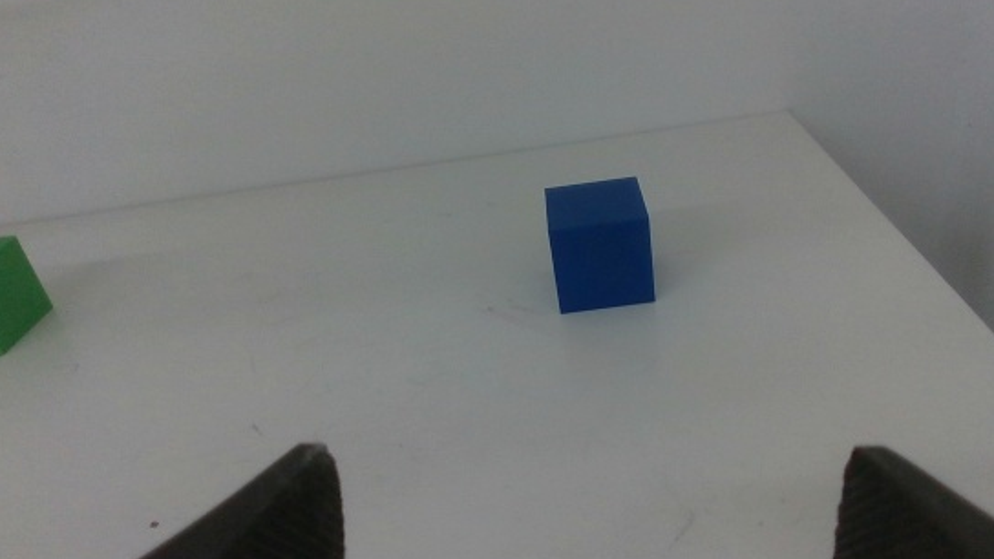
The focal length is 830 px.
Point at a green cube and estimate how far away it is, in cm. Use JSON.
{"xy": [0, 295], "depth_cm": 46.9}
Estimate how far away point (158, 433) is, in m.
0.391
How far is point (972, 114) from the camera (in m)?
0.618
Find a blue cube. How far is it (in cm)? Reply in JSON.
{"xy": [600, 242], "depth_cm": 41.2}
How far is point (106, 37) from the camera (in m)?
0.584
